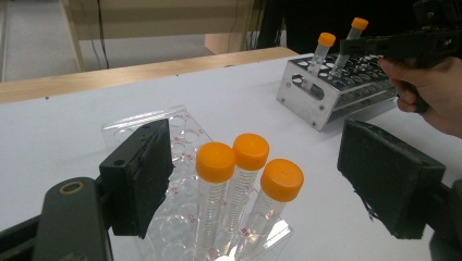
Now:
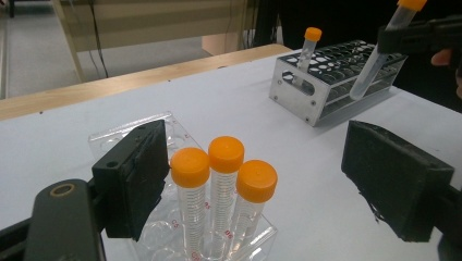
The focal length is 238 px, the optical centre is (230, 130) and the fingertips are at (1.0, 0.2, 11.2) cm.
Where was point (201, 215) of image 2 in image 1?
[218, 211]
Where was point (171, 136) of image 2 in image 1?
[184, 131]
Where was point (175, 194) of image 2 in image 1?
[193, 188]
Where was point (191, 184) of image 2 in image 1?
[215, 179]
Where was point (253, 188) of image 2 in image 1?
[279, 186]
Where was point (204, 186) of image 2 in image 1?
[226, 182]
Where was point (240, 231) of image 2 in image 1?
[257, 229]
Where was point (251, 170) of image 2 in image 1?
[277, 168]
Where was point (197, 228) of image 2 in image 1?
[213, 224]
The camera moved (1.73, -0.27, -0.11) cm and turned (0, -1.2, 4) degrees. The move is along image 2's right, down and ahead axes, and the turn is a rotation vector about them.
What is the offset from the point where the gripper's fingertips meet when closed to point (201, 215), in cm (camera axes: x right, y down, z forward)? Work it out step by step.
Match in image 1: (218, 211)
Lens distortion: small
Without the rotation = (218, 211) rotated by (0, 1.2, -4) degrees = (229, 211)
Parallax in x = 229 - 201 = 28 px
Pixels from centre = 229 - 230 = -1 px
Depth = (focal length * move right - pixels from centre * move ahead) / parallax = (238 * 1.73 - (-1) * (-0.11)) / 28 = (411.74 - 0.11) / 28 = 411.63 / 28 = 14.7 cm
Right of the camera = (x - centre x) * depth / focal length = (201 - 230) * 14.7 / 238 = -1.8 cm
Down from the camera = (y - centre y) * depth / focal length = (215 - 130) * 14.7 / 238 = 5.2 cm
From the fingertips = (right, down, depth) - fingertips = (-1.8, 5.2, 14.7) - (1.0, 0.2, 11.2) = (-2.8, 5.0, 3.5) cm
Between the fingers? no
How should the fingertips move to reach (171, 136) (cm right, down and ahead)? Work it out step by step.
Match in image 1: (184, 131)
Lens distortion: small
Without the rotation = (184, 131) rotated by (0, 1.2, -4) degrees = (189, 134)
Parallax in x = 189 - 171 = 18 px
Pixels from centre = 189 - 230 = -41 px
Depth = (focal length * move right - pixels from centre * move ahead) / parallax = (238 * 1.73 - (-41) * (-0.11)) / 18 = (411.74 - 4.51) / 18 = 407.23 / 18 = 22.6 cm
Right of the camera = (x - centre x) * depth / focal length = (171 - 230) * 22.6 / 238 = -5.6 cm
Down from the camera = (y - centre y) * depth / focal length = (136 - 130) * 22.6 / 238 = 0.6 cm
From the fingertips = (right, down, depth) - fingertips = (-5.6, 0.6, 22.6) - (1.0, 0.2, 11.2) = (-6.6, 0.4, 11.4) cm
Between the fingers? no
